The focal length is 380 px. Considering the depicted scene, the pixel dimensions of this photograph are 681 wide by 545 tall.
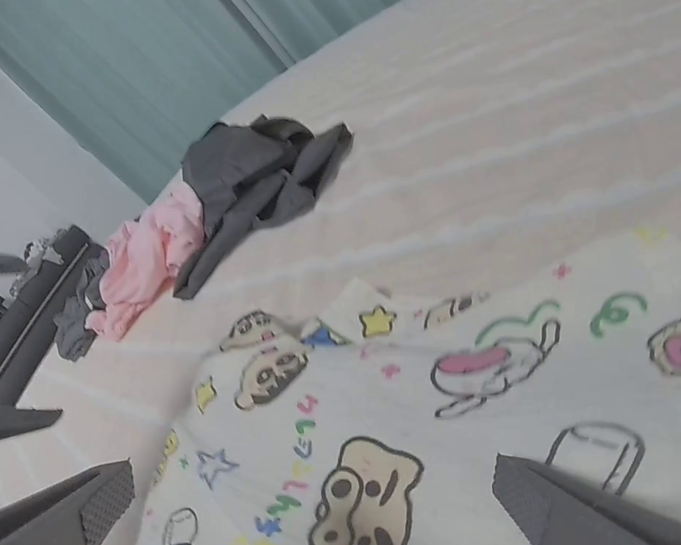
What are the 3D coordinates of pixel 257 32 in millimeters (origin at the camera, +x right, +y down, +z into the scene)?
(-328, -1004, 1414)

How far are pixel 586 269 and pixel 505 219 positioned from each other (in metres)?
0.09

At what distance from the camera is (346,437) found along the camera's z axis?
0.14 m

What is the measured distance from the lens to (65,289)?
192.6 centimetres

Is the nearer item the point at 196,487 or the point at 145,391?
the point at 196,487

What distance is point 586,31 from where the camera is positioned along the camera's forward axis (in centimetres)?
30.7

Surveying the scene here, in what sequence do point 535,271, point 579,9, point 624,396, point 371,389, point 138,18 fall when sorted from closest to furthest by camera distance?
point 624,396 < point 371,389 < point 535,271 < point 579,9 < point 138,18

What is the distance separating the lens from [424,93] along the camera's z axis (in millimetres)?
417

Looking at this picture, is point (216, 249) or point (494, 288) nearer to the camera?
point (494, 288)

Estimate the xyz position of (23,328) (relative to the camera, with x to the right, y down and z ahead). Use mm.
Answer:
(-1774, 311, 1700)

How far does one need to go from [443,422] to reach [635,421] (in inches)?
2.38

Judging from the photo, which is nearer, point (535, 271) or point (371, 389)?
point (371, 389)

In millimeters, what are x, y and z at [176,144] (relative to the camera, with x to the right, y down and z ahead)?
(-935, -743, 2010)

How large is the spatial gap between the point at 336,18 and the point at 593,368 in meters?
1.57

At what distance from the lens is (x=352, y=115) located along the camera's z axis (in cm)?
50.3

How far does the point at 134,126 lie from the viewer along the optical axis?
6.418ft

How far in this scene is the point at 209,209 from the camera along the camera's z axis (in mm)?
505

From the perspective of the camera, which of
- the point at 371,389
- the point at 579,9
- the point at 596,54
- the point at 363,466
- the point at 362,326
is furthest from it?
the point at 579,9

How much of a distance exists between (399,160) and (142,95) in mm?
1998

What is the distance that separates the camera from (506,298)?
15.7cm

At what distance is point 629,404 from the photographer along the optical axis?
96 millimetres

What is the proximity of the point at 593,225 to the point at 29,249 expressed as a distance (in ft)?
8.92

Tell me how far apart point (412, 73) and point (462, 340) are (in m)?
0.46
